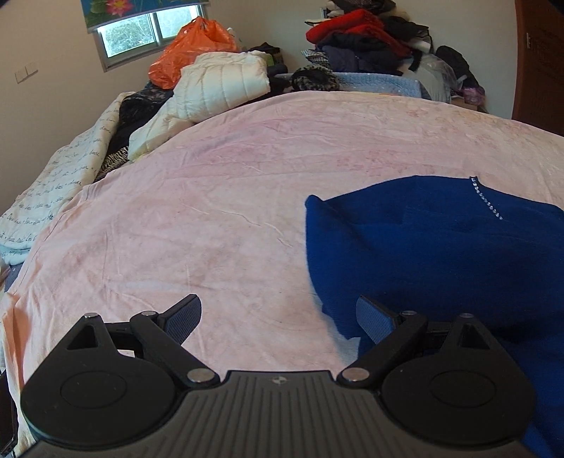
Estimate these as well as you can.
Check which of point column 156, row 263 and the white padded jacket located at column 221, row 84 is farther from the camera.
From the camera's viewpoint, the farther of point column 156, row 263 and the white padded jacket located at column 221, row 84 is the white padded jacket located at column 221, row 84.

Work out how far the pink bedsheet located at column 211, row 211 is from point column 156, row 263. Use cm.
The distance from the pink bedsheet located at column 211, row 211 to point column 156, row 263 is 9.7 cm.

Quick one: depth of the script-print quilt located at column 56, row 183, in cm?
The range from the camera to the script-print quilt located at column 56, row 183 is 57.0 cm.

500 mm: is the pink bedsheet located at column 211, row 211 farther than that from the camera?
no

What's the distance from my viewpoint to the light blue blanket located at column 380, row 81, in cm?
The light blue blanket located at column 380, row 81 appears at a camera distance of 77.6 cm.

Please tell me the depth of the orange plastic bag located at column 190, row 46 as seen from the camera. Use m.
The distance from the camera to the orange plastic bag located at column 190, row 46 is 0.820 m.

